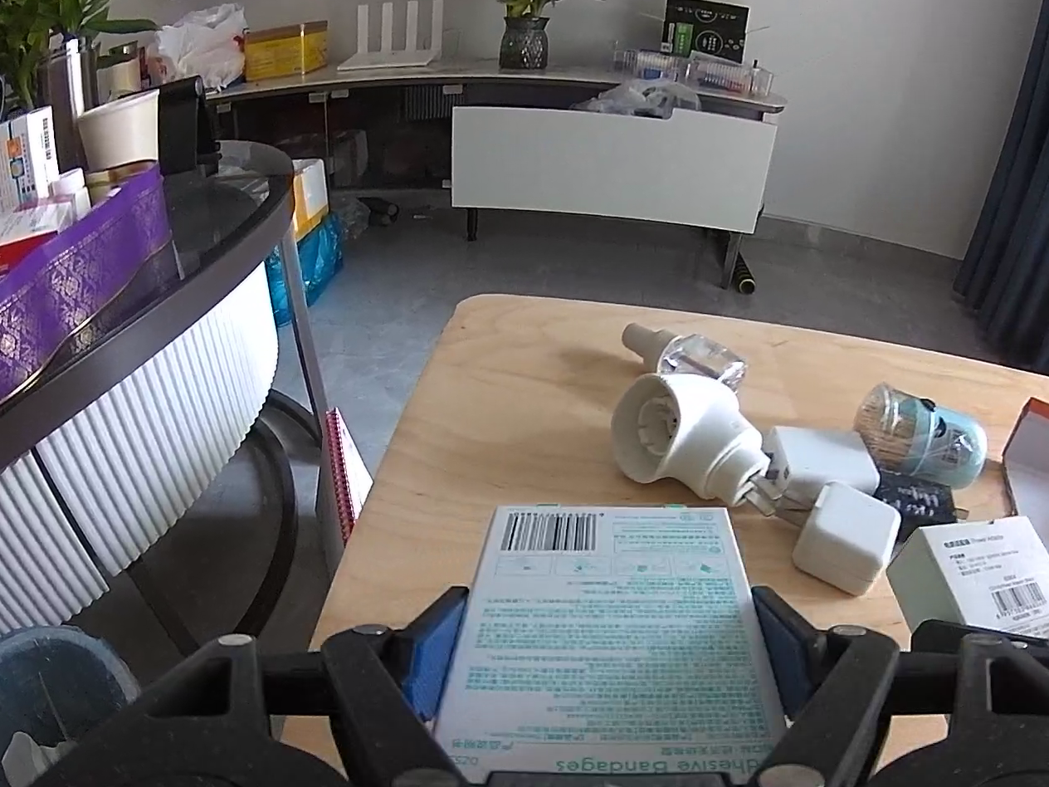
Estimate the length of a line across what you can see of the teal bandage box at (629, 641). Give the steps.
True size: about 6.6 cm
Opposite edges: (455, 644), (762, 640)
Size in pixels = sqrt((762 - 455)^2 + (644 - 640)^2) = 307 px
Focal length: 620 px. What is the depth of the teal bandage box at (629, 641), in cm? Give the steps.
Depth = focal length * true size / size in pixels = 620 * 6.6 / 307 = 13.3 cm
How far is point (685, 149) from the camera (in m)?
1.02
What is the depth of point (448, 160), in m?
1.30
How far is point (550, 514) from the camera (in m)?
0.17
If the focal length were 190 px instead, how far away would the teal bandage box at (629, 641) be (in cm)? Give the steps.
Depth = focal length * true size / size in pixels = 190 * 6.6 / 307 = 4.1 cm
